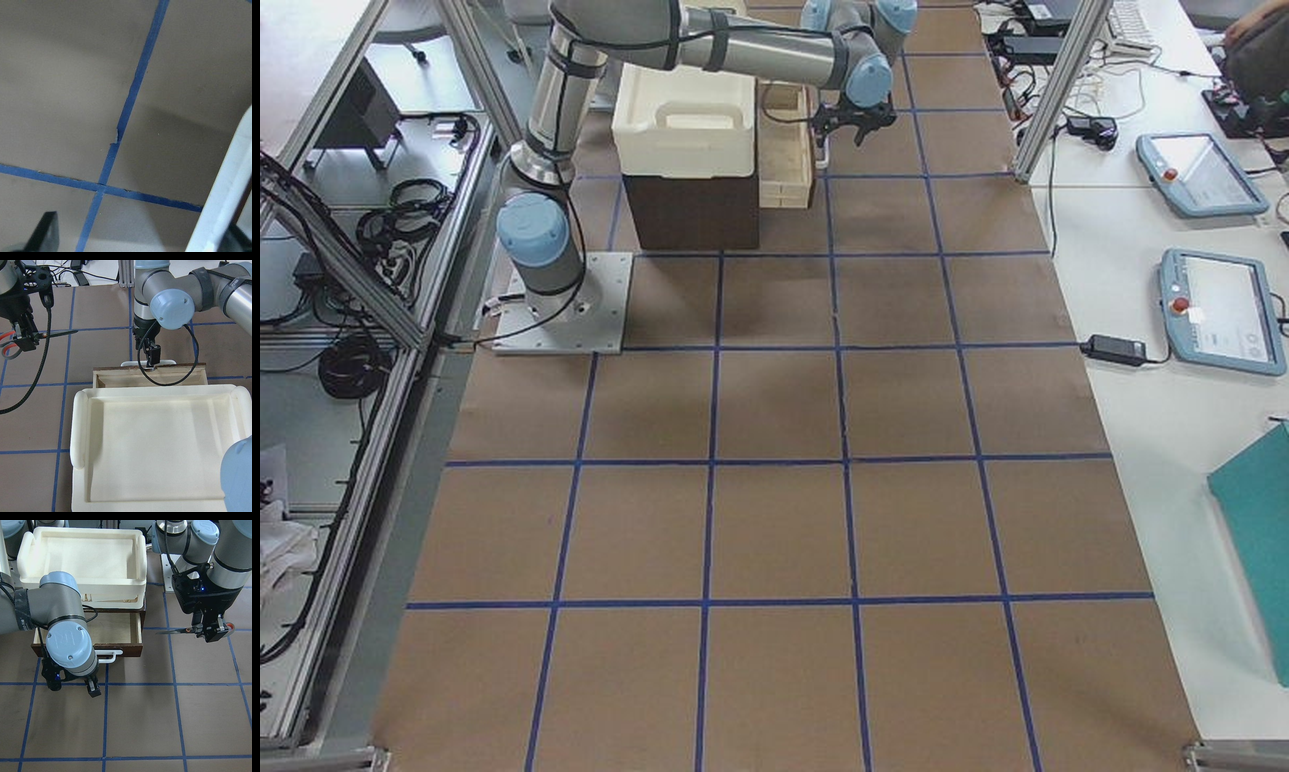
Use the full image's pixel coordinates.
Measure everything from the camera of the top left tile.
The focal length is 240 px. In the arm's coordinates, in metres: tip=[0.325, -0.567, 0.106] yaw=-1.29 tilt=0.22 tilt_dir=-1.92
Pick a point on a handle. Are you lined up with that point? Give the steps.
Handle: pixel (237, 168)
Spot straight below the gripper: (105, 158)
Gap right in the image ≈ 0.070 m
Gap up in the image ≈ 0.029 m (measured parallel to the ground, though from here the point appears below the landing spot)
Image right, in the arm's axes = (cos(yaw), sin(yaw)) = (cos(-1.29), sin(-1.29)) = (0.277, -0.961)
Image up, in the arm's axes = (-sin(yaw), cos(yaw)) = (0.961, 0.277)
Move = gap right × image right + gap up × image up = 0.070 × (0.277, -0.961) + 0.029 × (0.961, 0.277) = (0.047, -0.059) m
Goal = tip + move = (0.325, -0.567) + (0.047, -0.059) = (0.372, -0.626) m
Length of the move = √(0.047² + (-0.059)²) = 0.075 m
Lined up (within 0.02 m)? 0.075 ≥ 0.02, so no
